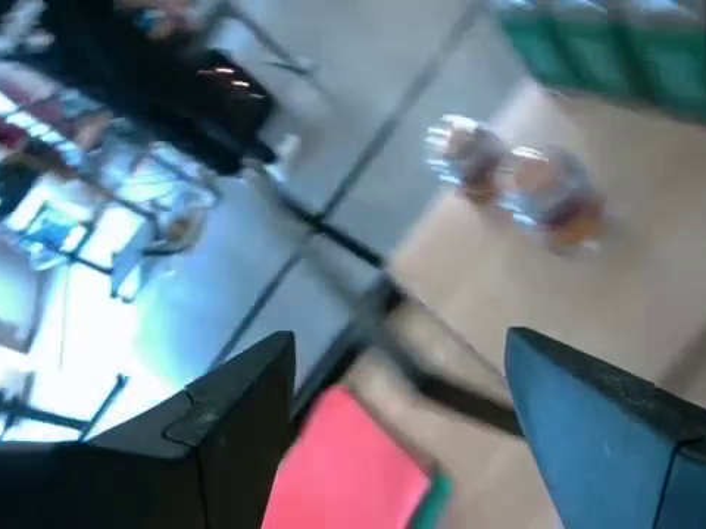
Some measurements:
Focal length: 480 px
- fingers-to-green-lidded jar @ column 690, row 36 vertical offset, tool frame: Up 8.0 cm
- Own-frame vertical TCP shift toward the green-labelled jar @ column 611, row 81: Up
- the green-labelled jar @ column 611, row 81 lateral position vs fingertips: Right 13.8 cm
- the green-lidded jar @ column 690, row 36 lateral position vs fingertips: Right 13.4 cm
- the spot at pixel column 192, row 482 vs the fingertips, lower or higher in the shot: Lower
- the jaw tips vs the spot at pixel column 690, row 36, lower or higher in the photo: Lower
